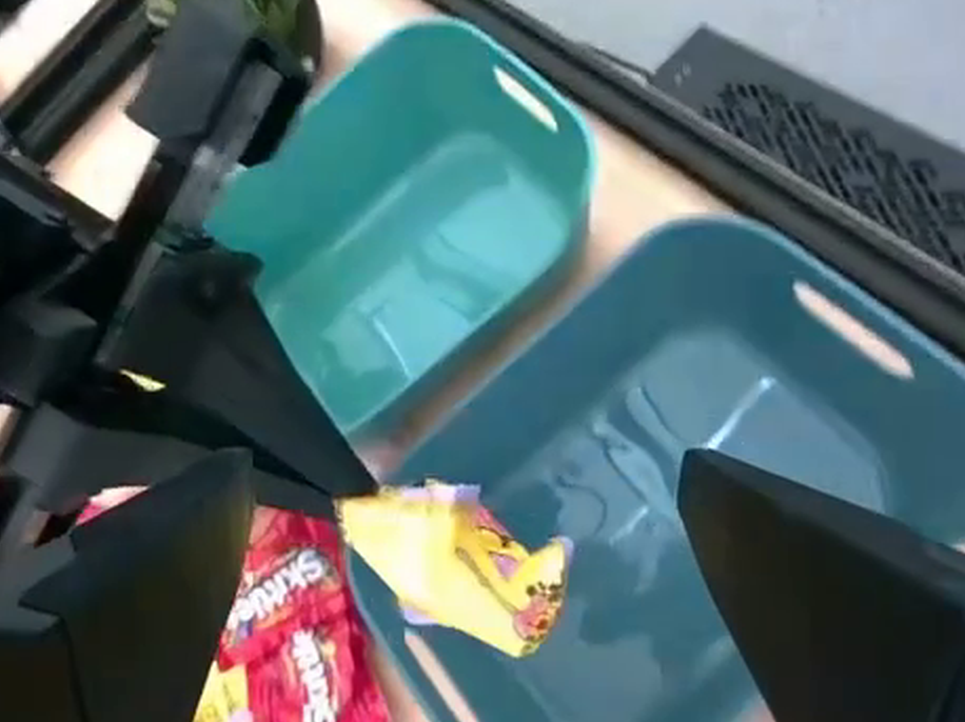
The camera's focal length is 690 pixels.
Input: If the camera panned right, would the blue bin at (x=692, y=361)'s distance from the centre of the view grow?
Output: No
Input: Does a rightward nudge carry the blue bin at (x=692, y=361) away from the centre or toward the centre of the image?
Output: Away from the centre
